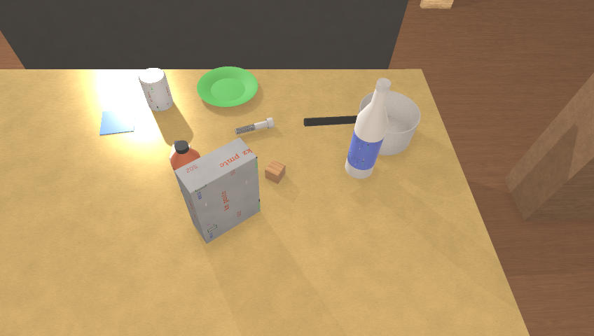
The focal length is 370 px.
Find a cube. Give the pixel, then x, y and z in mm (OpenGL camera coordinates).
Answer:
[274,171], at (-57, -10, -963)

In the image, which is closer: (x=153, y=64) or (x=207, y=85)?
(x=207, y=85)

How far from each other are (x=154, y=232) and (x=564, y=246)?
1945mm

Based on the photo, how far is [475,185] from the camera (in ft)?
6.752

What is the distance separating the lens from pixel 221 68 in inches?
48.58

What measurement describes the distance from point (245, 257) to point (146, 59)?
1113mm

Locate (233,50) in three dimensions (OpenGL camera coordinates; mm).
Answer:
(-267, 495, -1577)

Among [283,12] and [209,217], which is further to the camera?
[283,12]

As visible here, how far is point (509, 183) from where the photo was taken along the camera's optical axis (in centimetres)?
204.4

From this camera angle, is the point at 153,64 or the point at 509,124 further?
the point at 509,124

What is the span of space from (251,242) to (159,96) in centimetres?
51.8

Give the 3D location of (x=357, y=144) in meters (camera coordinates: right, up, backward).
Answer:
(0.148, 0.057, -0.917)

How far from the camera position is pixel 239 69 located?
4.053ft

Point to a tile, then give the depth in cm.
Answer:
(118, 121), 109.2 cm

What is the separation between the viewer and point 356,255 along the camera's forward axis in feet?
2.878

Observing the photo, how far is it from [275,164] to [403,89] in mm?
546

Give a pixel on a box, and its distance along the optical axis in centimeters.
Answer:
(220, 188), 75.8 centimeters

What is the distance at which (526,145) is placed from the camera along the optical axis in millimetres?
2256

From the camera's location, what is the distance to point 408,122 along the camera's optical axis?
111.1cm

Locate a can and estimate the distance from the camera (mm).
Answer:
(156, 89), 1057 mm

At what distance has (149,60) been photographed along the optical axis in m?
1.591
